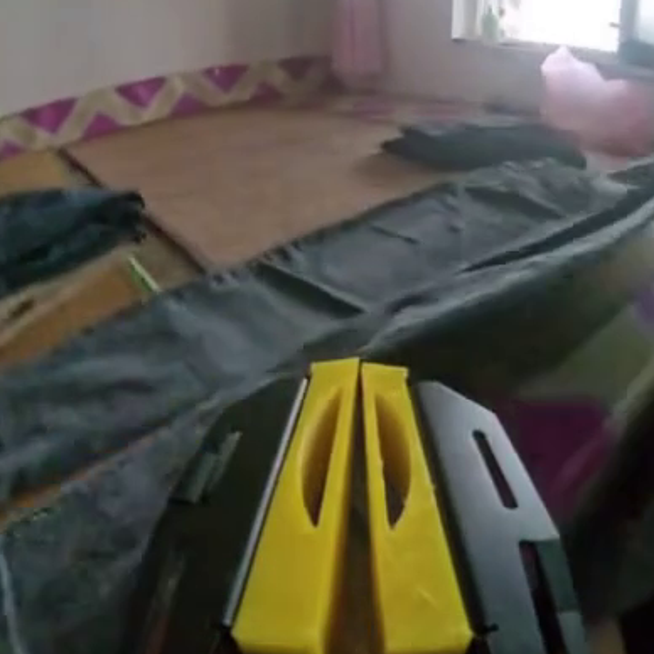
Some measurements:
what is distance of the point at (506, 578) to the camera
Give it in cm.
About 6.4 cm from the camera.

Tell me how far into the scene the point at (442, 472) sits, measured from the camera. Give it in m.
The depth is 0.084 m.

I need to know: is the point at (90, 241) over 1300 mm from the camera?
No.

